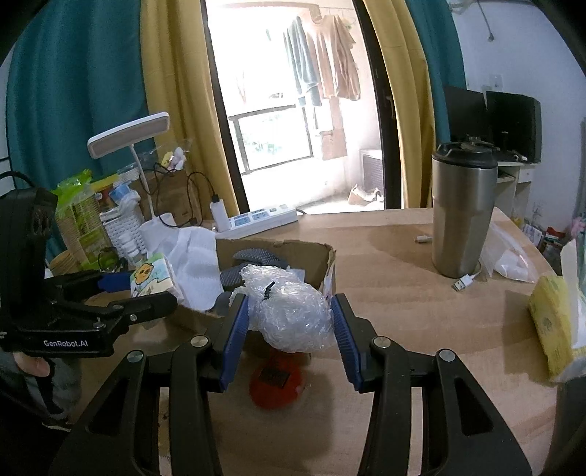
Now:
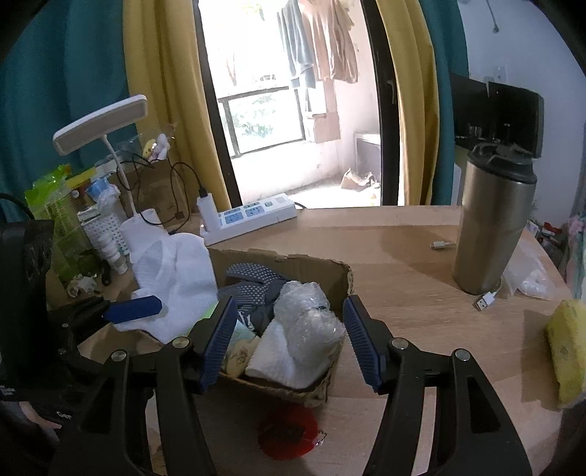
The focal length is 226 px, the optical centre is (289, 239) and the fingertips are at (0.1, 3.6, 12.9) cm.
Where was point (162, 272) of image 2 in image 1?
[174, 251]
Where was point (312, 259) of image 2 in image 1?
[303, 243]
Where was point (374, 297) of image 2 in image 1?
[358, 280]
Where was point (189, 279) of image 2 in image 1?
[197, 260]
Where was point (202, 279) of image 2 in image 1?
[207, 262]
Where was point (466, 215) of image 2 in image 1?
[435, 204]
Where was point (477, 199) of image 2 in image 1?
[441, 188]
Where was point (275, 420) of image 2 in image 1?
[264, 367]
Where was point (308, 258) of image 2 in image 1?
[300, 242]
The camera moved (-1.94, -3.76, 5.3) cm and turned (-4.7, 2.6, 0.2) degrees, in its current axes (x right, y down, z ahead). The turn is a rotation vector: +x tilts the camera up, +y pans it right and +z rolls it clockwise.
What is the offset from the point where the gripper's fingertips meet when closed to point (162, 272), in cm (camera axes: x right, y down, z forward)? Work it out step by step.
Match in image 1: (174, 251)
Lens distortion: too large to triangulate
Depth by eye ≈ 20.9 cm
Right of the camera ≈ -13.4 cm
Down from the camera ≈ 3.5 cm
Offset = (right, down, depth) - fingertips = (-13.4, 3.5, 20.9) - (0.1, 3.6, 12.9) = (-13.5, -0.1, 8.0) cm
If I closed now, would that point be between the fingertips? no
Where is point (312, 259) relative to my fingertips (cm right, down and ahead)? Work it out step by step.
Match in image 1: (303, 243)
Lens distortion: small
Corrected for the turn = (303, 243) rotated by (4.7, -2.6, -0.2) degrees = (293, 224)
Shift in y = 224 - 259 = -35 px
Pixels from centre = 224 - 239 = -15 px
Depth = (focal length × move down - pixels from centre × move ahead) / shift = (226 × (-3.76) - (-15) × 5.3) / (-35) = (-849.76 - (-79.5)) / (-35) = -770.26 / (-35) = 22.0 cm
Right of the camera = (x - centre x) × depth / focal length = (312 - 289) × 22.0 / 226 = 2.2 cm
Down from the camera = (y - centre y) × depth / focal length = (259 - 239) × 22.0 / 226 = 1.9 cm
Offset = (right, down, depth) - fingertips = (2.2, 1.9, 22.0) - (0.1, 3.6, 12.9) = (2.1, -1.7, 9.1) cm
If I closed now, would that point be between the fingertips? no
